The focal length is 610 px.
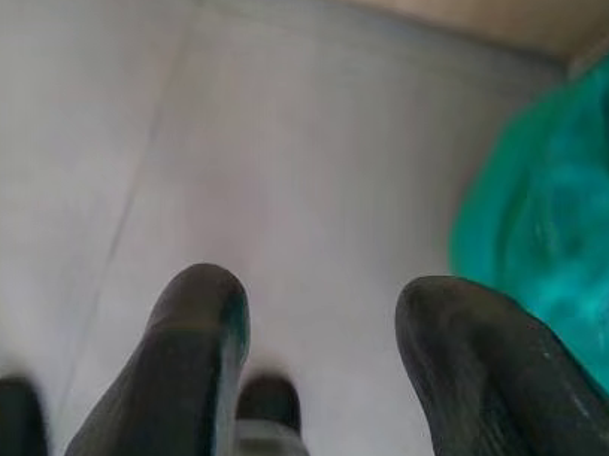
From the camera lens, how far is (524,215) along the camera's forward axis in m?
0.438

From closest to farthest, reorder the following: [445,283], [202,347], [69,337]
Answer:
[202,347] → [445,283] → [69,337]

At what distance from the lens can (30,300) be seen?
24.17 inches

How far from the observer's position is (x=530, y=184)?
440 millimetres

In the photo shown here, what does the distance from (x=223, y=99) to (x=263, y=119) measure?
49 mm

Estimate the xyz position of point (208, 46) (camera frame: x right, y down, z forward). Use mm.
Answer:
(-105, -195, 652)

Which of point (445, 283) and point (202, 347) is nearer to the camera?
point (202, 347)

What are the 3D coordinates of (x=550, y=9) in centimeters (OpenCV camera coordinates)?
(20.9, -18.8, 55.3)

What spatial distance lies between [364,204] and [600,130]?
262 mm

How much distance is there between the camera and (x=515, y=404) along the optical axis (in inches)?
2.59

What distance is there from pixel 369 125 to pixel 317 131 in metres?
0.054

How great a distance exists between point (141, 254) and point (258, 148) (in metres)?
0.168

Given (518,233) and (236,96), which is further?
(236,96)

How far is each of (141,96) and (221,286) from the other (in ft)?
1.954

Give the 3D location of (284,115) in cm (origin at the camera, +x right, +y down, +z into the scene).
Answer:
(-2.3, -11.9, 64.4)

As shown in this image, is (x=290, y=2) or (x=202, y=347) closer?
(x=202, y=347)

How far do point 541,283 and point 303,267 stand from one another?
0.873ft

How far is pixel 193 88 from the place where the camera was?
25.48 inches

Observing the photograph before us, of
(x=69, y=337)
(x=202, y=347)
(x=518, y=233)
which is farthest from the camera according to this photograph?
(x=69, y=337)

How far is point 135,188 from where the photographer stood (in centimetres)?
63.3

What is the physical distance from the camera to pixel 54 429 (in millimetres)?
595

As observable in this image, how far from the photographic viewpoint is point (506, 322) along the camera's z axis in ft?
0.253

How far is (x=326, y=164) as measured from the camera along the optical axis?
0.638 metres
